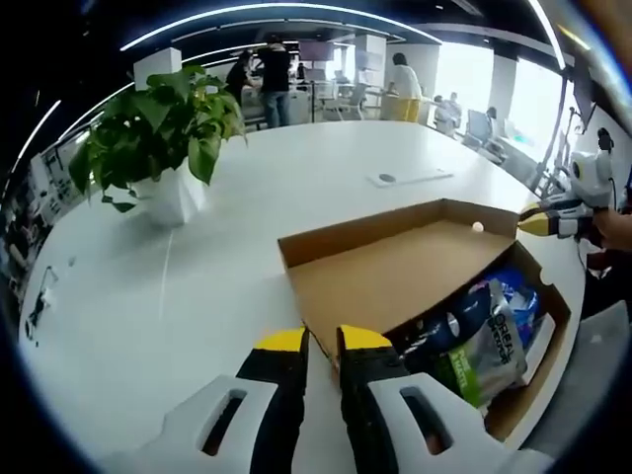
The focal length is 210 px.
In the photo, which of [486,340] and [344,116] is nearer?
[486,340]

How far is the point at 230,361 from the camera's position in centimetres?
18.8

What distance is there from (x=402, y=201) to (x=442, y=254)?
0.206m

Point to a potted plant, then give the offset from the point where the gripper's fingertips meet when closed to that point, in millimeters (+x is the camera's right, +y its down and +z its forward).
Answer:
(163, 128), offset (-233, -208, 85)

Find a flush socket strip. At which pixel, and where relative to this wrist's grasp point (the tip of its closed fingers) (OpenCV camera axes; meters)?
(410, 178), offset (0.226, -0.198, 0.367)

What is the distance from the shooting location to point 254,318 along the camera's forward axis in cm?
23.1

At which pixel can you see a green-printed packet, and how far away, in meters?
[464,365], 0.131 meters

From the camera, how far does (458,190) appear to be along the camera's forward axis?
466 mm

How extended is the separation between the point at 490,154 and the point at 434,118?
2026 millimetres

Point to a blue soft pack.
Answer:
(513,306)

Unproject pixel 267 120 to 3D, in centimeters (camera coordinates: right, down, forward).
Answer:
(-73.5, -149.3, 236.4)

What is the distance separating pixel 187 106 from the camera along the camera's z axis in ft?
0.776

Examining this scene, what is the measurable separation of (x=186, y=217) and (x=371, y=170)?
45.2 centimetres

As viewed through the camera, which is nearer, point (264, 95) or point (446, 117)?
point (264, 95)

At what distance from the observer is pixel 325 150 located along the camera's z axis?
24.02 inches

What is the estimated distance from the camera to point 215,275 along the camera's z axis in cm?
27.5

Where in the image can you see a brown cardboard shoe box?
[555, 341]

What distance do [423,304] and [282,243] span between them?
172mm

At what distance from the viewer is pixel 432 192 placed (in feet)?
1.465

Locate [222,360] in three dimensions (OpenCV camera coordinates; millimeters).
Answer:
(-115, 143, 187)

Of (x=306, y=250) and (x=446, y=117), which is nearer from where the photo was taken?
(x=306, y=250)

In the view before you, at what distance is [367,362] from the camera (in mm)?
70
